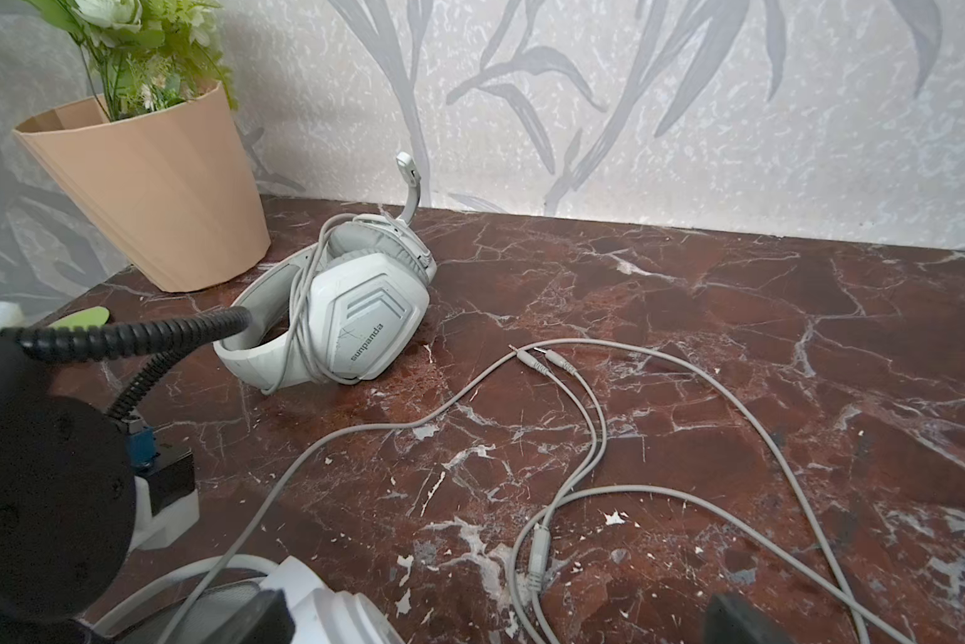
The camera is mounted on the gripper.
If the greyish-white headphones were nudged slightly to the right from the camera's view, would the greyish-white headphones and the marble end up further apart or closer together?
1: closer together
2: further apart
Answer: 1: closer together
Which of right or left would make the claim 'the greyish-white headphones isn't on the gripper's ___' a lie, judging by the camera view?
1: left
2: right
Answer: 1: left
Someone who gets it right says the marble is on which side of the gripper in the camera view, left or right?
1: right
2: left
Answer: 1: right
